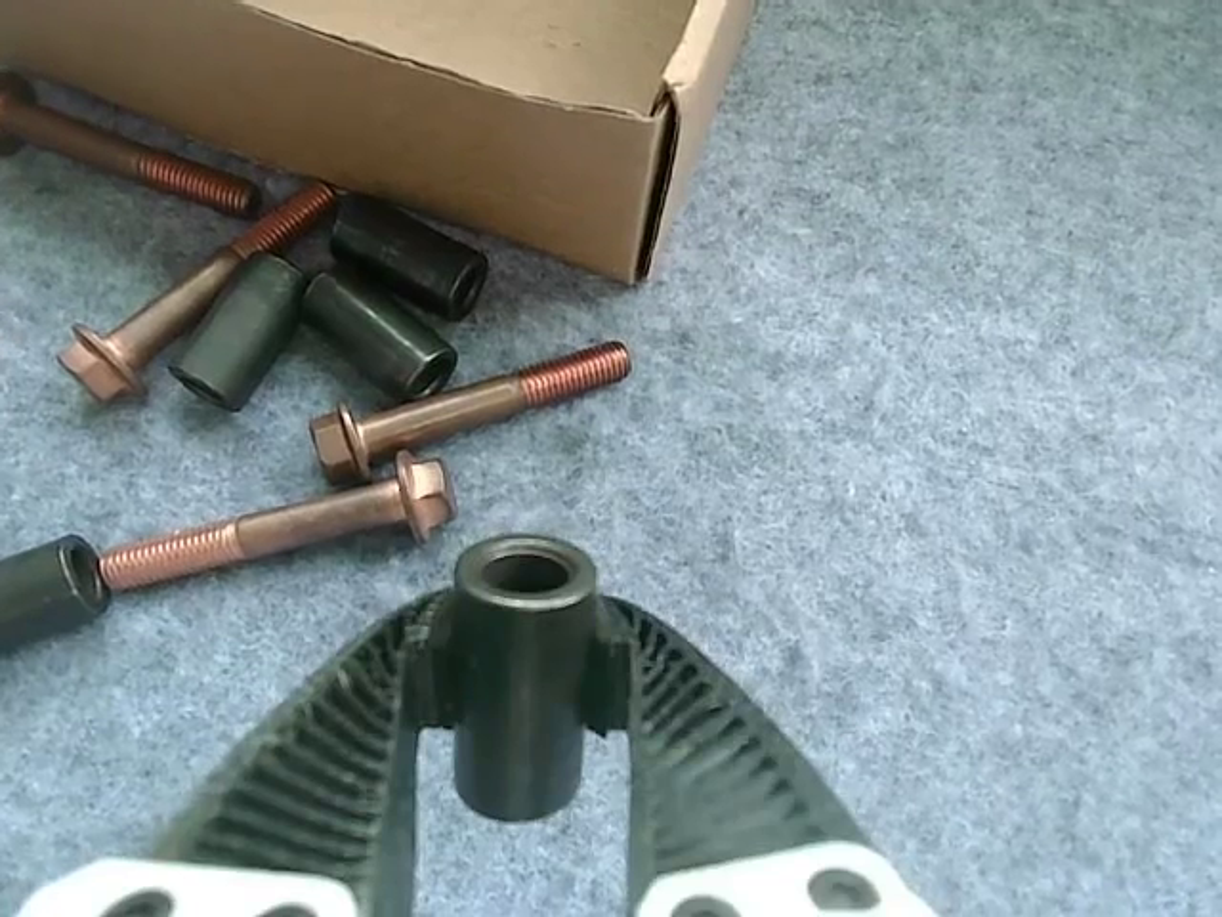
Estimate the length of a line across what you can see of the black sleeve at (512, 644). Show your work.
True span ≈ 3.8 cm
Endpoints: (494, 817), (524, 536)
Span in the image = √((524 − 494)² + (817 − 536)²) = 283 px
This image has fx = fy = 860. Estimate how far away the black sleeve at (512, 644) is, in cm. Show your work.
Depth = focal length × true span ÷ span in the image = 860 × 3.8 ÷ 283 = 11.5 cm
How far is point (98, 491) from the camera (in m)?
0.193
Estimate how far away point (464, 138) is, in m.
0.181
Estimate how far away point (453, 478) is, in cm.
19.9
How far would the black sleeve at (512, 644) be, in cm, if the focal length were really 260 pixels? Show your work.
Depth = focal length × true span ÷ span in the image = 260 × 3.8 ÷ 283 = 3.5 cm
